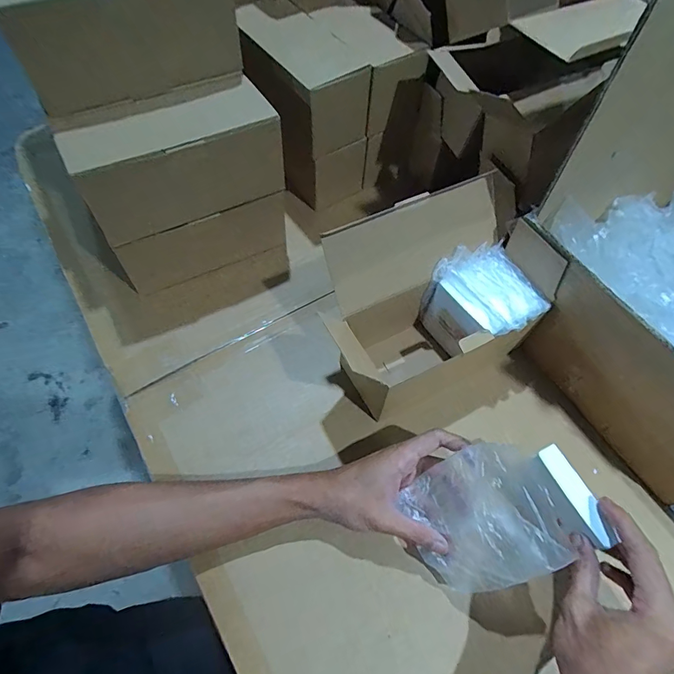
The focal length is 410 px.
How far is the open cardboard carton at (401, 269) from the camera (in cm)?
45.1
